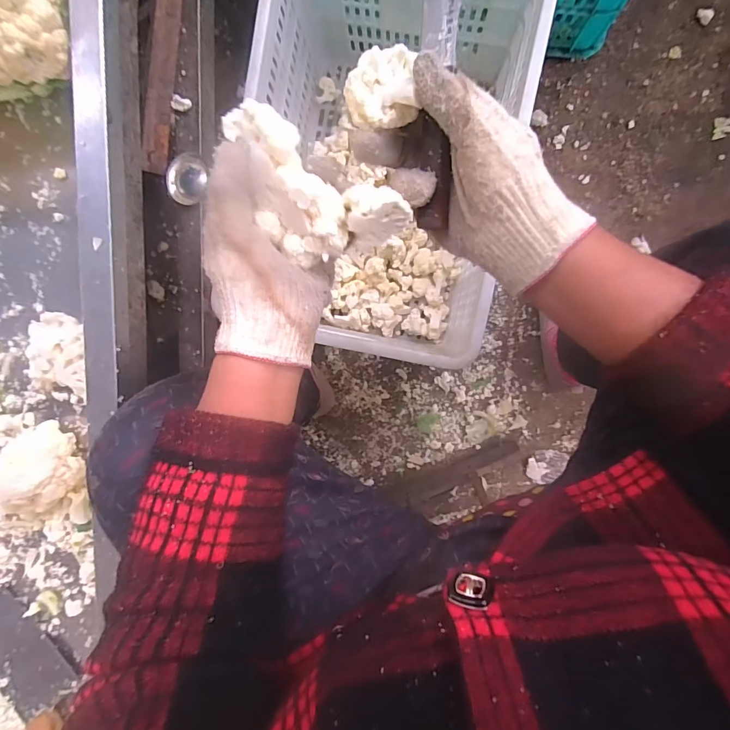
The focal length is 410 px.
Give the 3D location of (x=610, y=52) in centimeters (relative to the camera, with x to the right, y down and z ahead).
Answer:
(42.0, -53.4, 70.5)

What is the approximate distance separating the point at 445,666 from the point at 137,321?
1.442 ft

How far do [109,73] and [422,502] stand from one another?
30.00 inches

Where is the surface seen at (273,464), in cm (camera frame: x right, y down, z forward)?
(-6.4, 6.9, 28.6)

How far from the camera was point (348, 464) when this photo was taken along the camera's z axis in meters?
0.814

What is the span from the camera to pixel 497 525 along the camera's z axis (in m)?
0.351

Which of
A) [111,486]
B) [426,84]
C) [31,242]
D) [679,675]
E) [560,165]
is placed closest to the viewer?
[679,675]

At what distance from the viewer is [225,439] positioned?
0.268 meters

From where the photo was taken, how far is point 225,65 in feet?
2.543

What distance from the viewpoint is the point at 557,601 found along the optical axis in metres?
0.204

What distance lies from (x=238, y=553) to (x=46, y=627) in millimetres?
399

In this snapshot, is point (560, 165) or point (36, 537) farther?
point (560, 165)

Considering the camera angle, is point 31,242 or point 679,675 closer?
point 679,675

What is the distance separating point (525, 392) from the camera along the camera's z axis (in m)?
0.764

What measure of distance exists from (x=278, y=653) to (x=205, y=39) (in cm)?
72.0

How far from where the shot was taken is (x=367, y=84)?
267 mm

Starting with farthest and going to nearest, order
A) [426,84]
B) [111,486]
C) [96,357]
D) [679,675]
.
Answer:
[96,357] → [111,486] → [426,84] → [679,675]

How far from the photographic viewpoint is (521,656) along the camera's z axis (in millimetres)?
184

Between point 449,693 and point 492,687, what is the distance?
22 mm

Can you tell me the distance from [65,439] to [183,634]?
28.9cm

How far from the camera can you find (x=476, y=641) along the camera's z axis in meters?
0.192

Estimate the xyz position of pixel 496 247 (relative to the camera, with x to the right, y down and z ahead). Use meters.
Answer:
(0.085, -0.076, 0.268)
